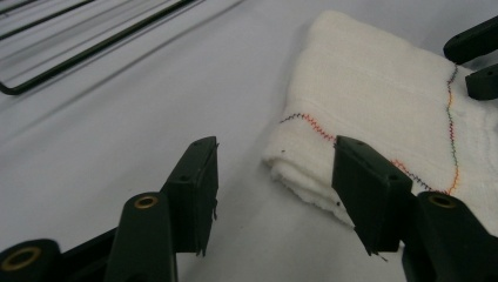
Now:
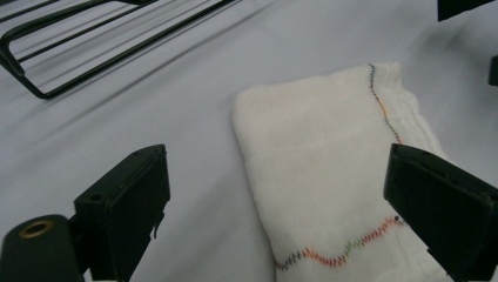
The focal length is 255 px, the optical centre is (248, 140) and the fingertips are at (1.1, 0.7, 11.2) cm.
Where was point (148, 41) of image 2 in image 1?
[129, 31]
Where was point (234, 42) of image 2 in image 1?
[223, 29]
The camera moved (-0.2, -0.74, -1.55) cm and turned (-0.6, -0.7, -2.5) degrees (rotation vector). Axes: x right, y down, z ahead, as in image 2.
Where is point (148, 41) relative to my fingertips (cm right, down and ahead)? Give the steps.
In image 1: (129, 31)
Lens distortion: small
Corrected for the turn = (129, 31) rotated by (0.6, 0.7, 2.5) degrees = (137, 23)
Disparity in y = 23 - 41 = -18 px
Pixels from centre = 23 - 140 = -117 px
Depth = (focal length * move down - pixels from centre * move ahead) / disparity = (255 * (-0.74) - (-117) * (-1.55)) / (-18) = (-188.7 - 181.35) / (-18) = -370.05 / (-18) = 20.6 cm
Right of the camera = (x - centre x) * depth / focal length = (148 - 248) * 20.6 / 255 = -8.1 cm
Down from the camera = (y - centre y) * depth / focal length = (41 - 140) * 20.6 / 255 = -8.0 cm
From the fingertips = (right, down, depth) - fingertips = (-8.1, -8.0, 20.6) - (1.1, 0.7, 11.2) = (-9.2, -8.7, 9.4) cm
Between the fingers? no
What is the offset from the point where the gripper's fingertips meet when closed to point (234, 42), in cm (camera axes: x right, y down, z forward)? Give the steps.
In image 1: (223, 29)
Lens distortion: small
Corrected for the turn = (223, 29) rotated by (0.6, 0.7, 2.5) degrees = (231, 25)
Disparity in y = 25 - 42 = -17 px
Pixels from centre = 25 - 140 = -115 px
Depth = (focal length * move down - pixels from centre * move ahead) / disparity = (255 * (-0.74) - (-115) * (-1.55)) / (-17) = (-188.7 - 178.25) / (-17) = -366.95 / (-17) = 21.6 cm
Right of the camera = (x - centre x) * depth / focal length = (234 - 248) * 21.6 / 255 = -1.2 cm
Down from the camera = (y - centre y) * depth / focal length = (42 - 140) * 21.6 / 255 = -8.3 cm
From the fingertips = (right, down, depth) - fingertips = (-1.2, -8.3, 21.6) - (1.1, 0.7, 11.2) = (-2.3, -9.0, 10.4) cm
Between the fingers? no
